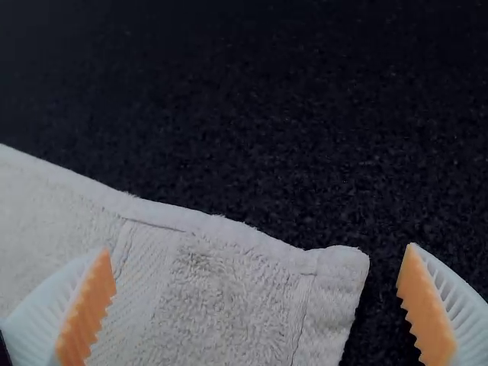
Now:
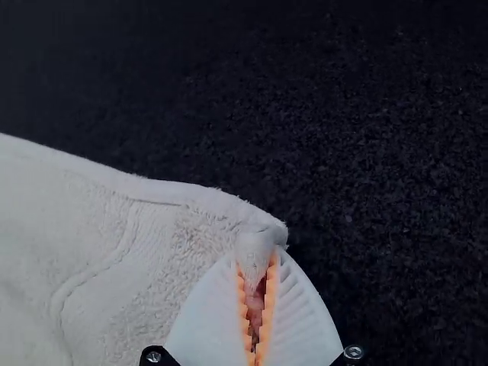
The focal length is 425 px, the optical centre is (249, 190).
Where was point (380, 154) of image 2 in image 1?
[371, 205]
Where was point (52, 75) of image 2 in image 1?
[18, 93]
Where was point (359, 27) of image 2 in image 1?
[349, 61]
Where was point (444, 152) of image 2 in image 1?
[438, 204]
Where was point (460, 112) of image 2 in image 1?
[455, 160]
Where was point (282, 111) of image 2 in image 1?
[265, 153]
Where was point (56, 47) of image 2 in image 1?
[24, 62]
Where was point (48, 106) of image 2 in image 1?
[13, 127]
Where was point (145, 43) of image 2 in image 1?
[116, 66]
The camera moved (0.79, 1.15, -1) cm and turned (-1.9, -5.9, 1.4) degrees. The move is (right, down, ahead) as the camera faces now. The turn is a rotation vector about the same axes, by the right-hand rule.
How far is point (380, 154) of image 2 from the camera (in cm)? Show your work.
Same point in image 1: (371, 205)
Lens distortion: too large to triangulate
Depth ≈ 13.3 cm
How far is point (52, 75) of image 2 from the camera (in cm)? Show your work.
Same point in image 1: (18, 93)
Lens distortion: too large to triangulate
Depth ≈ 24.6 cm
